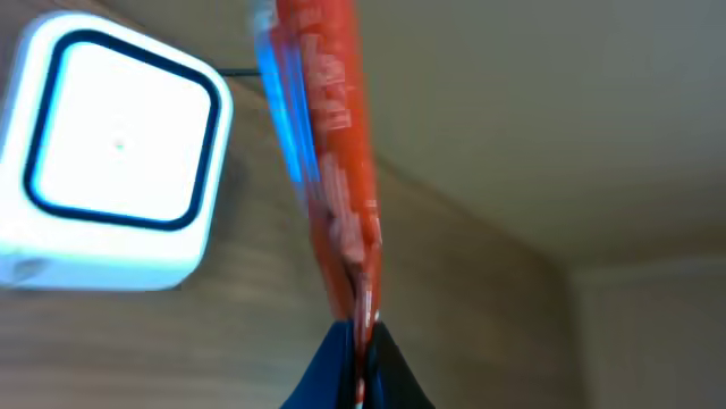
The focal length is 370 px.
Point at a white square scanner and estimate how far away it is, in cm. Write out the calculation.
Position in the image: (117, 118)
Edges: (85, 287), (133, 31)
Apparent size = √((133 − 85)² + (287 − 31)²) = 260 px
Real size ≈ 12.8 cm
Depth = focal length × real size / apparent size = 370 × 12.8 / 260 = 18.2 cm
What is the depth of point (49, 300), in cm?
19.2
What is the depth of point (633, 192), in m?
0.433
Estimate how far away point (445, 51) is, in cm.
26.9
